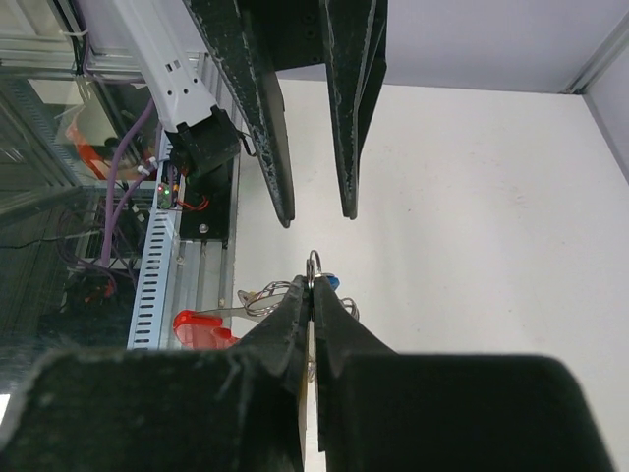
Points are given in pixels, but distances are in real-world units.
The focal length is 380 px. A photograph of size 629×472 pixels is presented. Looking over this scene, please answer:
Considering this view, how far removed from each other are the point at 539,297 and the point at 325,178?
14.67 inches

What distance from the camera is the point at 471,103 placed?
2.462 ft

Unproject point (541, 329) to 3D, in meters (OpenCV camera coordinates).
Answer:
(0.322, 0.130, 0.542)

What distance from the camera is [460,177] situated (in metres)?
0.658

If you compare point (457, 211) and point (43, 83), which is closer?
point (457, 211)

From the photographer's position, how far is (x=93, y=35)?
68.7cm

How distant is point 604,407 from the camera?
500mm

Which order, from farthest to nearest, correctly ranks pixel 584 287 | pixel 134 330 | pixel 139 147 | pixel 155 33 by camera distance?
pixel 139 147 → pixel 584 287 → pixel 134 330 → pixel 155 33

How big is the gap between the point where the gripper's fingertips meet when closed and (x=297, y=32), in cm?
10.6

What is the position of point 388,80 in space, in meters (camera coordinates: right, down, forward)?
(0.156, -0.340, 0.817)

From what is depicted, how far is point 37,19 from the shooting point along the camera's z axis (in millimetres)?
707

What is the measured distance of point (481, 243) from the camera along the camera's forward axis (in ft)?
1.966

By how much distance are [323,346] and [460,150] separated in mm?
685

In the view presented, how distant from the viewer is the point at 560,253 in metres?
0.607

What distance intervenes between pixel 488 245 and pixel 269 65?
21.24 inches

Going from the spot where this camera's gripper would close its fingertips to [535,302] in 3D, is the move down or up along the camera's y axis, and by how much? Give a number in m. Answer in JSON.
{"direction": "down", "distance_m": 0.076}

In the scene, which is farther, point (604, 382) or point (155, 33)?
point (604, 382)

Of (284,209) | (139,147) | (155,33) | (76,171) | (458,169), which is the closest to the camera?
(284,209)

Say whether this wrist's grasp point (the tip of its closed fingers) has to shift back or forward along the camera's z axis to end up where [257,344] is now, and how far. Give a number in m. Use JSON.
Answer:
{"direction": "back", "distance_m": 0.068}

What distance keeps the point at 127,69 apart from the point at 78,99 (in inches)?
8.23

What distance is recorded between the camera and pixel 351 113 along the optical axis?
130 mm

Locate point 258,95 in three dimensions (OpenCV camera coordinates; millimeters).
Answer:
(-20, -49, 131)

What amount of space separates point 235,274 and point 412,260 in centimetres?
26.0

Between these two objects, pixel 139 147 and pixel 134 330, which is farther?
pixel 139 147

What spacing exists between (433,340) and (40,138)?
3.234ft

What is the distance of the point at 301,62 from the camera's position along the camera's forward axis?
0.575ft

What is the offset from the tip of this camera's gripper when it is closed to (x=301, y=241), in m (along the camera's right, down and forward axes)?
(-0.021, -0.014, 0.419)
